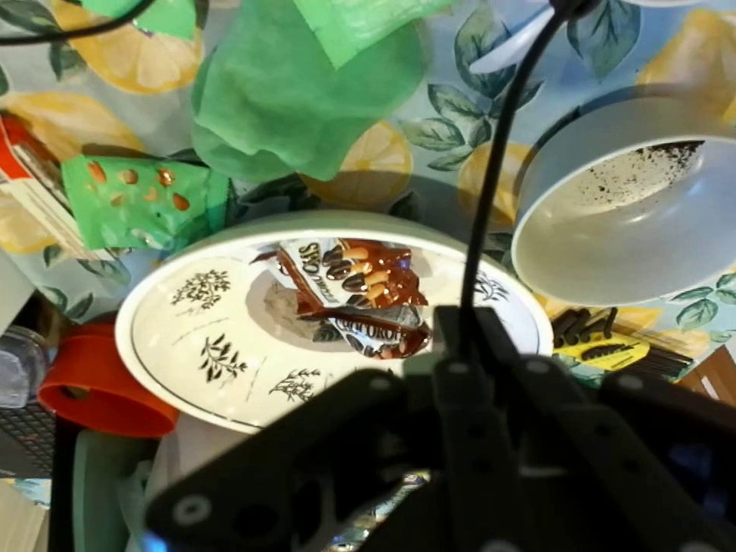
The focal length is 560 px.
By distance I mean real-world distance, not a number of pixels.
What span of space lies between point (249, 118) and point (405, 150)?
10.9cm

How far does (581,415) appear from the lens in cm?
10.3

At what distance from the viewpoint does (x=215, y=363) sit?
52.7cm

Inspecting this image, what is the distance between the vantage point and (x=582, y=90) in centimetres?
31.6

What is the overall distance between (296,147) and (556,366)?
0.704ft

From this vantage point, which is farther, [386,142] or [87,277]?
[87,277]

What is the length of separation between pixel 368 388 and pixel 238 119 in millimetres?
202

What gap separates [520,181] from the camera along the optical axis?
370 mm

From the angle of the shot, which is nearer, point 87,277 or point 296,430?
point 296,430

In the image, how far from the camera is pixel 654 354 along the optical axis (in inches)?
21.65

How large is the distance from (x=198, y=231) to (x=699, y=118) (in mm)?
308

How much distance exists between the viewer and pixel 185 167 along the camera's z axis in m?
0.357

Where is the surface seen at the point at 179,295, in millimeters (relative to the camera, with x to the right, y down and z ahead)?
(-149, 15, 442)

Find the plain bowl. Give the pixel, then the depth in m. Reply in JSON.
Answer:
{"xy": [695, 245], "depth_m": 0.355}

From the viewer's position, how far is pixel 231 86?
0.894 feet

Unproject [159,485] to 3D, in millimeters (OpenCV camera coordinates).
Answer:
(-214, 216, 578)

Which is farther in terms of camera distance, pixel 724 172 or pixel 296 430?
pixel 724 172

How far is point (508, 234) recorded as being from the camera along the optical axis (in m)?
0.412
